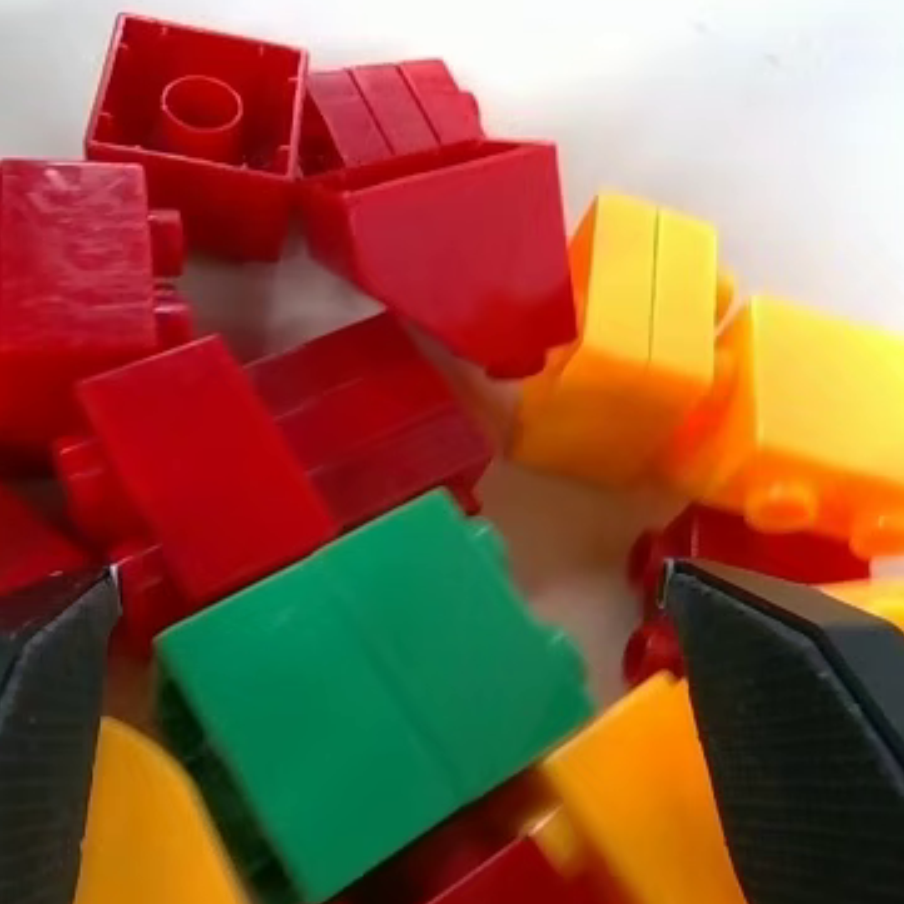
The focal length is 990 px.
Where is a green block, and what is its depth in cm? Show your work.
Position in the image: (366, 689)
Edge pixels: (210, 784), (524, 607)
Apparent span = sqrt((524 - 210)^2 + (784 - 607)^2) = 360 px
True span: about 3.9 cm
Distance from the camera = focal length * true span / apparent span = 990 * 3.9 / 360 = 10.7 cm
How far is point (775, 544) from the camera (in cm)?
13.7
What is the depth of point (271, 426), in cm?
11.6
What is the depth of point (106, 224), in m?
0.123
